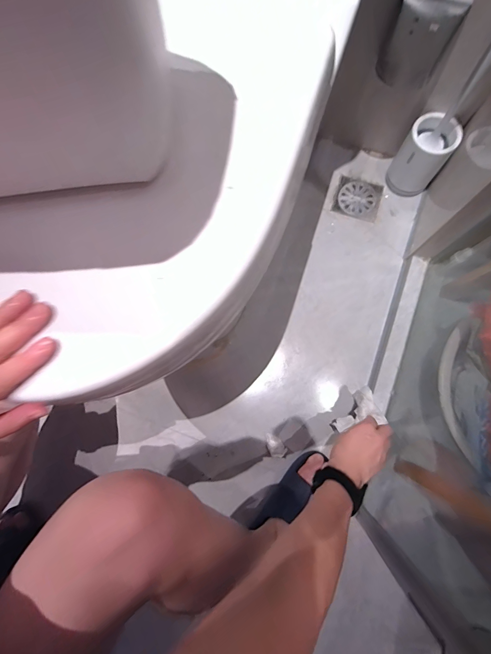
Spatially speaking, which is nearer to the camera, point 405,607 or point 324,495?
point 324,495

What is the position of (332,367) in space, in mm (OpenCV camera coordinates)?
(181, 84, 660)

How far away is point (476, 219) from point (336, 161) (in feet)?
1.25

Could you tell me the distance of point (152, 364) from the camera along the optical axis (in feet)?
0.80

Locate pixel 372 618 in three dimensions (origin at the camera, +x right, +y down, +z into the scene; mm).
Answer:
(231, 532, 582)

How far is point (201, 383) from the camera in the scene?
2.190 feet

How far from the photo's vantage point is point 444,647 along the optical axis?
0.57 meters

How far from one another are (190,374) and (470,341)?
1.685ft

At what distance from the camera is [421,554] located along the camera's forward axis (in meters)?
0.60

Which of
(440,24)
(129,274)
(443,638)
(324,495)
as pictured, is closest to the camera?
(129,274)

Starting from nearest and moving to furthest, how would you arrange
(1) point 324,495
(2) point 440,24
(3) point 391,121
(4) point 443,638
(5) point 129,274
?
(5) point 129,274, (1) point 324,495, (2) point 440,24, (4) point 443,638, (3) point 391,121

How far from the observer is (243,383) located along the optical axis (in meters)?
0.67

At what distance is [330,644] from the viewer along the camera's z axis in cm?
56.6

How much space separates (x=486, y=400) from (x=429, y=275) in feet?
0.96

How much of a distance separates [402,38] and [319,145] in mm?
264

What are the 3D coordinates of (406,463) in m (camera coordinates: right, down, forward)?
(0.293, 0.250, 0.582)

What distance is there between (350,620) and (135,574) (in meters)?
0.55

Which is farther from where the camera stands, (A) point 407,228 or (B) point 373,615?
(A) point 407,228

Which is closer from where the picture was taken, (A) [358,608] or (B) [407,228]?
(A) [358,608]

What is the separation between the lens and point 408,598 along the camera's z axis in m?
0.59

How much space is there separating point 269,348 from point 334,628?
51.9 centimetres

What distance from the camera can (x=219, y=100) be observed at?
262 mm

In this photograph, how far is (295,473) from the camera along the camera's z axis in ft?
2.02
